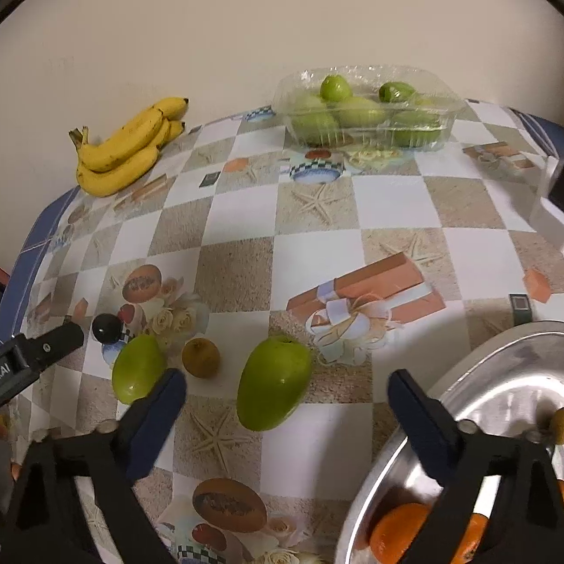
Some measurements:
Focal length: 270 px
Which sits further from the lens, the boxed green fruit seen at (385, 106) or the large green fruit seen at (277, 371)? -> The boxed green fruit.
